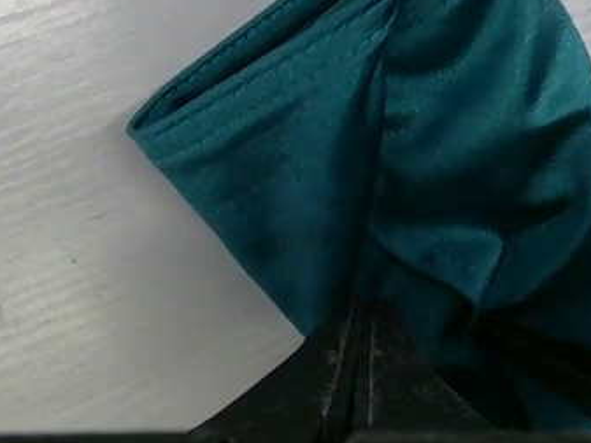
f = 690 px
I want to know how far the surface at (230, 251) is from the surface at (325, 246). 2.1 cm
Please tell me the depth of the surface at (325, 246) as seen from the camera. 15.5 cm
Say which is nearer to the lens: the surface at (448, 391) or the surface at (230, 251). the surface at (448, 391)
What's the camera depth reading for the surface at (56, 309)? 15.8 cm
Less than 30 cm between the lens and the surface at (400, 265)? yes
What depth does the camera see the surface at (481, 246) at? 15.6 cm
